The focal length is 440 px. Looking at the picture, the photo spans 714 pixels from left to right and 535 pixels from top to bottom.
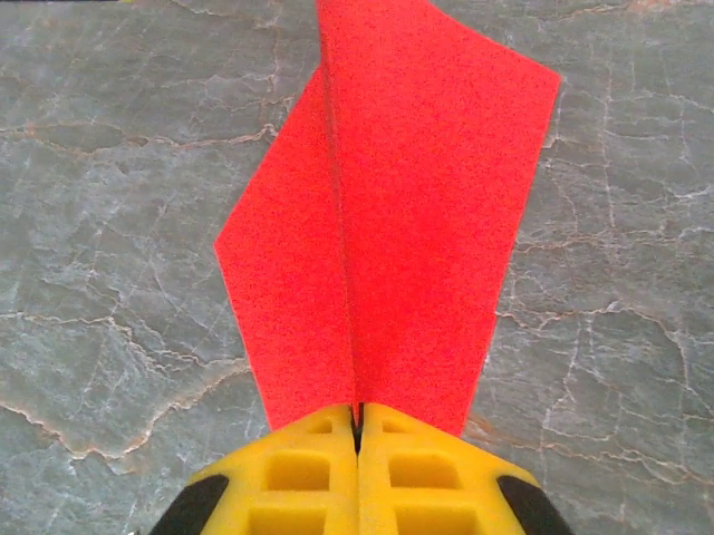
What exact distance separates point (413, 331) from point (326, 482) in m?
0.059

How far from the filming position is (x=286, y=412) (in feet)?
0.402

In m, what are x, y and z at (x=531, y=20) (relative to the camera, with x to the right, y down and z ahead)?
(0.067, -0.096, 0.170)

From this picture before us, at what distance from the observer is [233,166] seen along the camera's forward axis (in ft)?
0.548

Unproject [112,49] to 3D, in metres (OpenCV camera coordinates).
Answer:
(-0.127, -0.109, 0.220)

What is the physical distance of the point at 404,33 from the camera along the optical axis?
172 mm

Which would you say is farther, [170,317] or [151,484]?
[170,317]

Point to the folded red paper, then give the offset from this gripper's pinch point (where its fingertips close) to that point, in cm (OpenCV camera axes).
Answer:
(413,201), offset (1.6, -5.5, 4.8)

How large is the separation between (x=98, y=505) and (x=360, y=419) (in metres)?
0.092

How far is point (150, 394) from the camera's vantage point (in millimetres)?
133

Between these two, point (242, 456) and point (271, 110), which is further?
point (271, 110)

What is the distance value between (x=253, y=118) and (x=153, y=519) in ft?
0.466

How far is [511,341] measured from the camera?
0.119 metres

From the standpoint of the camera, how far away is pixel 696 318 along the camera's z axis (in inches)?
4.40

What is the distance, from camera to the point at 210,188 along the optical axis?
0.540 ft

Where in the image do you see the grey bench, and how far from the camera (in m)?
(100, 223), 0.168 m

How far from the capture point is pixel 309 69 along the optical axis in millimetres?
183

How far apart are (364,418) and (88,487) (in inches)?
3.79

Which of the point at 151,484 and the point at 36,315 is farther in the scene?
the point at 36,315
